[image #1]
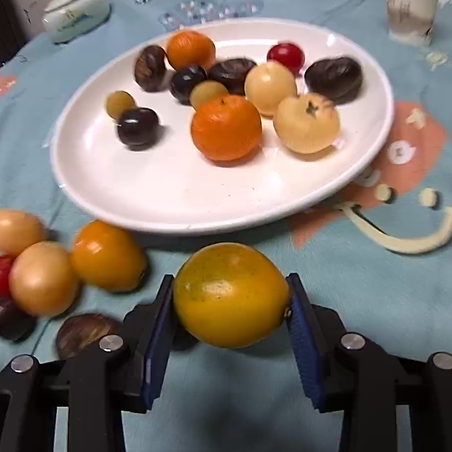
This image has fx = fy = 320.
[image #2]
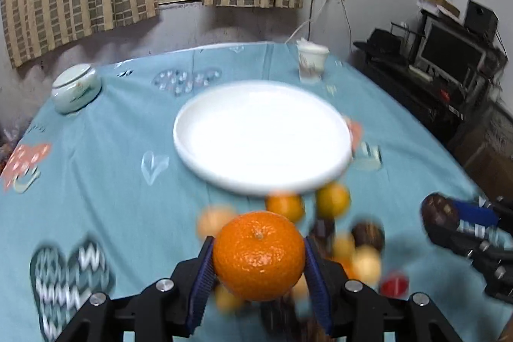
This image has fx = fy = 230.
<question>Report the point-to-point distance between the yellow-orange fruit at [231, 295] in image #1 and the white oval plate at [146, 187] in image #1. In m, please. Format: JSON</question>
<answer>{"value_m": 0.126}</answer>
